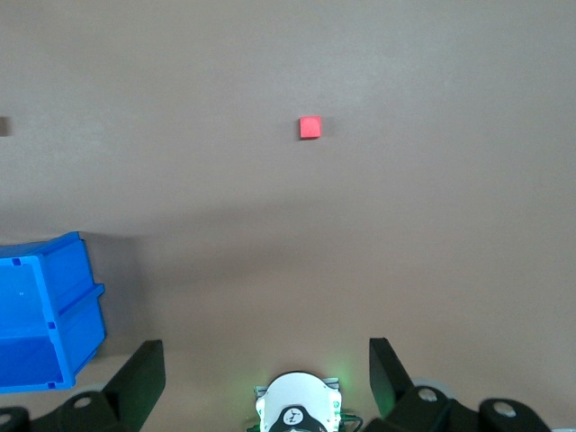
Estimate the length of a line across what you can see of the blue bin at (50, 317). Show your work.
Real span ≈ 25.7 cm
Edge pixels: (52, 240), (52, 388)
Span in pixels = 388 - 240 = 148 px
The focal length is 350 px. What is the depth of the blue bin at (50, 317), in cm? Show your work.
Distance from the camera = focal length · real span / span in pixels = 350 · 25.7 / 148 = 60.8 cm
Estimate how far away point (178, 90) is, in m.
0.630
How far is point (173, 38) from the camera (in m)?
0.609
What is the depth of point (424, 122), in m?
0.629
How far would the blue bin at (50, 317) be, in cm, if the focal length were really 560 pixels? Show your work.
Distance from the camera = focal length · real span / span in pixels = 560 · 25.7 / 148 = 97.2 cm
